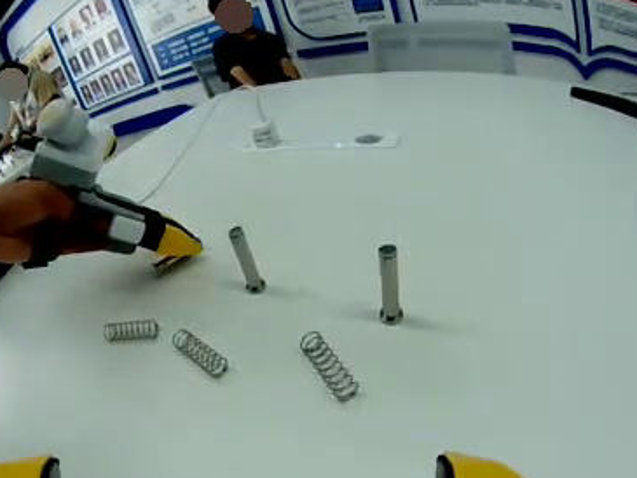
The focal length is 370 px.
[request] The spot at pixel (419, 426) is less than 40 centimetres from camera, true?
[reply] yes
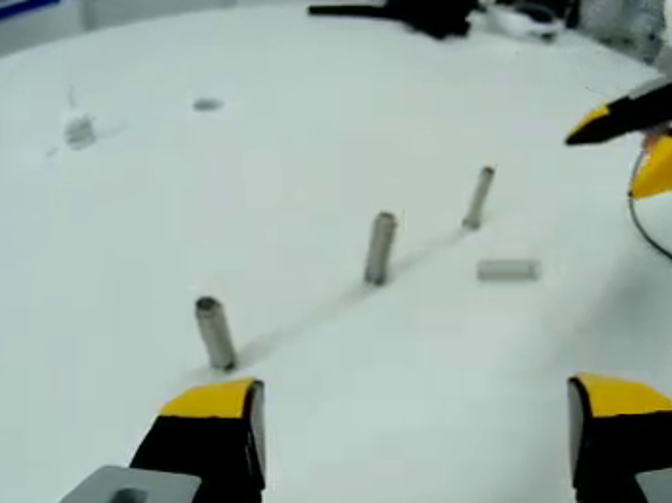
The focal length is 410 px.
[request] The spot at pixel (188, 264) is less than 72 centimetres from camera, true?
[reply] yes
